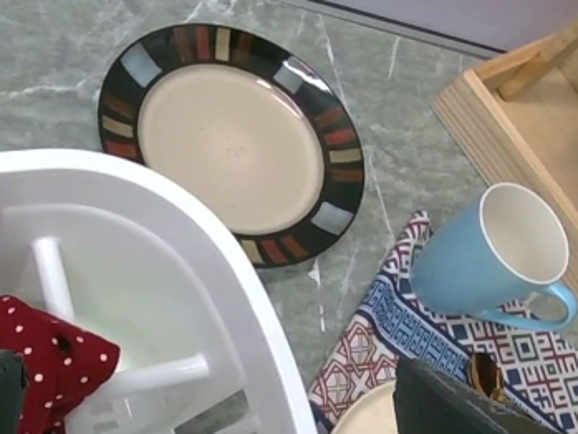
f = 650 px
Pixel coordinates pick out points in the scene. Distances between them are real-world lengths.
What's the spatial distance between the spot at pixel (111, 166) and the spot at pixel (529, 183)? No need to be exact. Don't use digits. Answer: Forty-five centimetres.
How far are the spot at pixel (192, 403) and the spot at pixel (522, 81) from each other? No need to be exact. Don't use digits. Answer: Fifty-three centimetres.
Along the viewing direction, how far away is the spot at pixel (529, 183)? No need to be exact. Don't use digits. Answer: Sixty-three centimetres.
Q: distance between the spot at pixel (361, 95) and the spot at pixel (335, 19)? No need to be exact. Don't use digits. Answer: Nine centimetres.
